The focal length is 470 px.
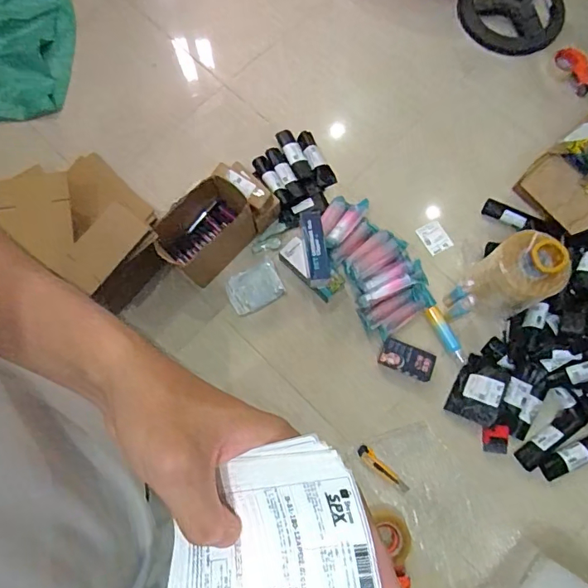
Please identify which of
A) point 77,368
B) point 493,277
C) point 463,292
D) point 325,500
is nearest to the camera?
point 325,500

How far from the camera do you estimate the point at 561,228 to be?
1.466 metres

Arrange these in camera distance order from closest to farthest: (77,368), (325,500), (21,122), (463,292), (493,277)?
1. (325,500)
2. (77,368)
3. (493,277)
4. (463,292)
5. (21,122)

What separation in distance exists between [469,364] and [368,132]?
0.919 m

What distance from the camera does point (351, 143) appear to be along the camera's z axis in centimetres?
173.2

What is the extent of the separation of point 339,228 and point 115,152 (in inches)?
32.67

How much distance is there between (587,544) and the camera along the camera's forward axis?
137.6 cm

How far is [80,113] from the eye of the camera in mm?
1689

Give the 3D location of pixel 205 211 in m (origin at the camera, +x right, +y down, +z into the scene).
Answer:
(-0.273, -0.255, 1.457)

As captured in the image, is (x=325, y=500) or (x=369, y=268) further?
(x=369, y=268)

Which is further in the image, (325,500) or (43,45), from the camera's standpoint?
(43,45)

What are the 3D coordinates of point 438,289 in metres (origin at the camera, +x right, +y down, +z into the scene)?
(0.463, -0.015, 1.511)

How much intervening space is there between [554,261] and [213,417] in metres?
1.238

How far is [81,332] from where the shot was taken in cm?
27.3

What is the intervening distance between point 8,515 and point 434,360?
1.290m

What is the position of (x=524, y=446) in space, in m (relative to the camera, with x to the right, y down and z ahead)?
(0.672, 0.445, 1.372)

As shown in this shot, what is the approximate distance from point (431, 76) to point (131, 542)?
1.863 metres

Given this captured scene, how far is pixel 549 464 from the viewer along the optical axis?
136.5 cm

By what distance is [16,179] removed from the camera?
1412 mm

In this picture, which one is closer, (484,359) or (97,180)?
(484,359)

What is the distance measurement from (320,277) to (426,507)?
2.434ft

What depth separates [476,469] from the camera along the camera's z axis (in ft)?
4.527

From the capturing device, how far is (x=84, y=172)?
1.679 meters
